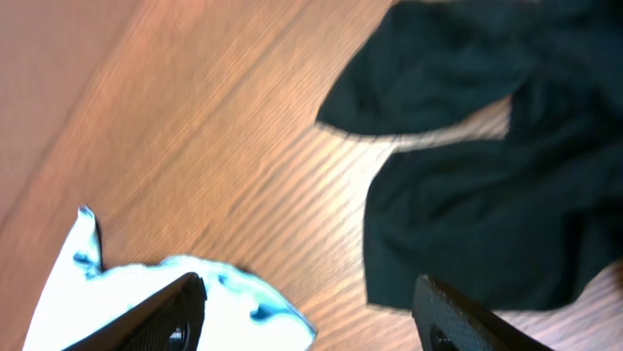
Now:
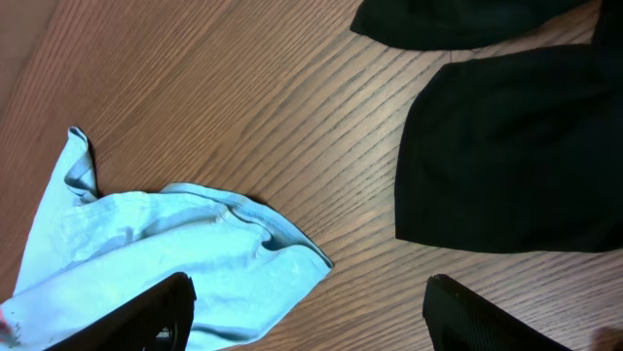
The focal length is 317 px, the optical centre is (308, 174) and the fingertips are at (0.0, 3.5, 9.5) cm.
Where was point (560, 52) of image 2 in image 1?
[480, 141]
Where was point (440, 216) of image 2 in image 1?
[403, 282]
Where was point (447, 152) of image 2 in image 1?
[399, 227]
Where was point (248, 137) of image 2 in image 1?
[235, 214]
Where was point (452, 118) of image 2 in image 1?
[400, 198]
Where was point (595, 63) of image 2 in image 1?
[507, 151]
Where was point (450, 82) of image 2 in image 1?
[397, 167]
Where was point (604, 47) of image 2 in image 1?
[514, 135]
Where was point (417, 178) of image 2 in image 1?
[378, 249]
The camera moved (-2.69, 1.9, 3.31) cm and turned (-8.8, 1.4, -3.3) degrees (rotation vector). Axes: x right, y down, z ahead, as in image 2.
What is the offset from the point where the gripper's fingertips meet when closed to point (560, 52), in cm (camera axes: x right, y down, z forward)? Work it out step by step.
In image 1: (480, 141)
Lens distortion: small
With the camera's turn undone = (480, 141) rotated by (8.8, -1.4, 3.3) degrees = (477, 101)
Shift in x = 477 - 560 = -83 px
Pixels from centre = 477 - 308 = 169 px
Depth = (focal length * move right - pixels from centre * move ahead) / shift = (317 * (-2.69) - 169 * 3.31) / (-83) = (-852.73 - 559.39) / (-83) = -1412.12 / (-83) = 17.0 cm
Right of the camera ~ 13.7 cm
Down from the camera ~ -6.6 cm
Offset = (right, down, depth) - fingertips = (13.7, -6.6, 17.0) - (0.0, 3.5, 9.5) = (13.7, -10.1, 7.5) cm
Is that point where the fingertips would close? no
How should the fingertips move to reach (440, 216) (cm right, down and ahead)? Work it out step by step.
In image 1: (403, 282)
Lens distortion: small
With the camera's turn undone = (403, 282) rotated by (8.8, -1.4, 3.3) degrees = (386, 234)
Shift in x = 386 - 440 = -54 px
Pixels from centre = 386 - 308 = 78 px
Depth = (focal length * move right - pixels from centre * move ahead) / shift = (317 * (-2.69) - 78 * 3.31) / (-54) = (-852.73 - 258.18) / (-54) = -1110.91 / (-54) = 20.6 cm
Right of the camera = (x - centre x) * depth / focal length = (440 - 308) * 20.6 / 317 = 8.6 cm
Down from the camera = (y - centre y) * depth / focal length = (216 - 174) * 20.6 / 317 = 2.7 cm
Offset = (right, down, depth) - fingertips = (8.6, 2.7, 20.6) - (0.0, 3.5, 9.5) = (8.6, -0.8, 11.1) cm
Is that point where the fingertips would close? no
